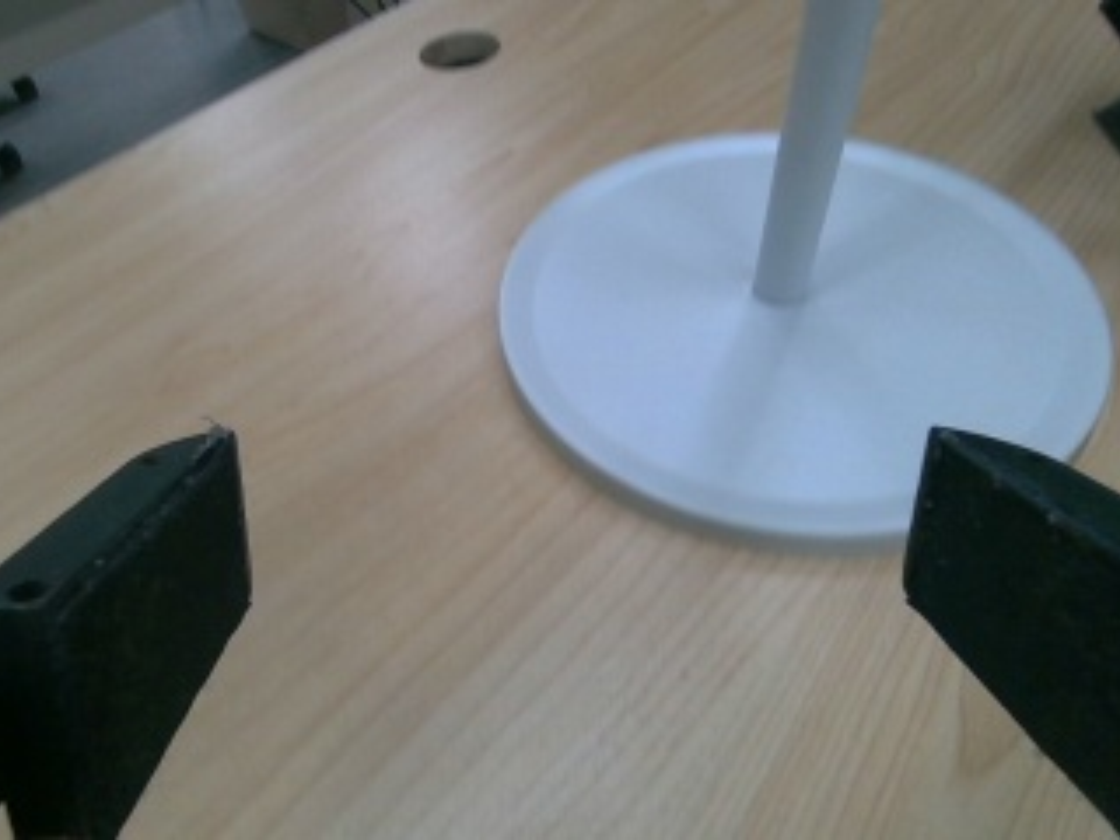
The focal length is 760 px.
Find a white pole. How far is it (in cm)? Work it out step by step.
Pixel: (806, 152)
Edges: (782, 143), (837, 154)
Span in pixels = sqrt((837 - 782)^2 + (154 - 143)^2) = 56 px
True span ≈ 1.7 cm
Depth = focal length * true span / span in pixels = 760 * 1.7 / 56 = 23.1 cm
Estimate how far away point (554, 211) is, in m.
0.322
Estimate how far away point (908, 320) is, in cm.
26.6
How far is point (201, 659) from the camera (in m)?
0.083
